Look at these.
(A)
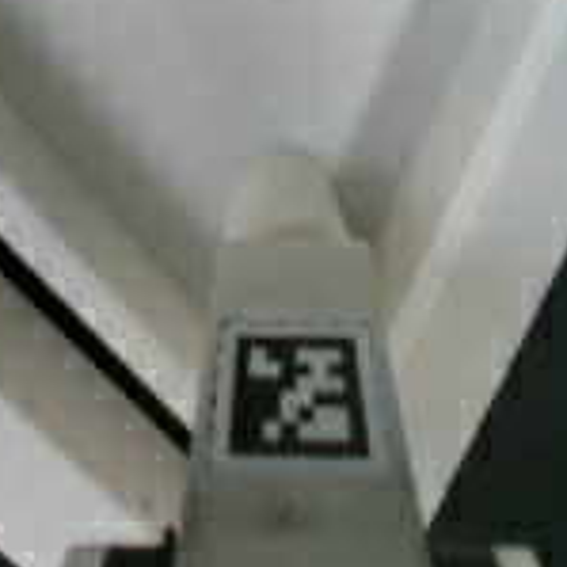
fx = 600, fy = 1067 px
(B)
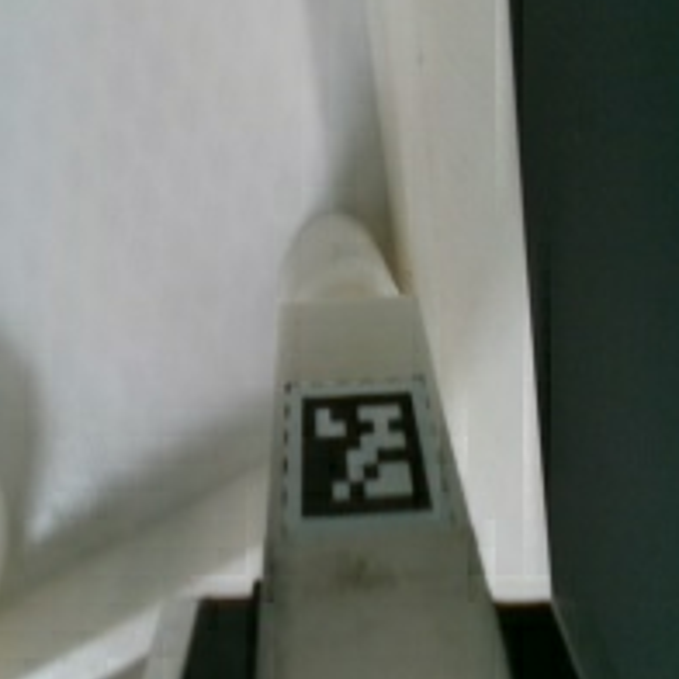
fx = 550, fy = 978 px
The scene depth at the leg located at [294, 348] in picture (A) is 4.0in.
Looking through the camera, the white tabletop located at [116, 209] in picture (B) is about 5.7in away.
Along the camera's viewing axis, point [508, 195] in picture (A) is 5.4in out.
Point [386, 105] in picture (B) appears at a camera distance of 5.7in.
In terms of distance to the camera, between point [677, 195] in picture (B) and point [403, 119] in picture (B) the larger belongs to point [677, 195] in picture (B).
